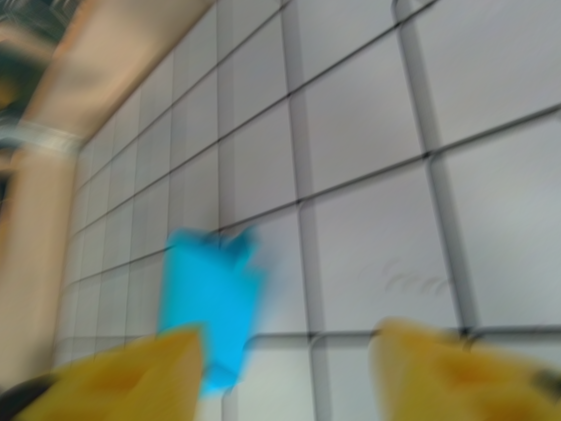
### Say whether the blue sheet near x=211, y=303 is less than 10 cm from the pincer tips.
nope

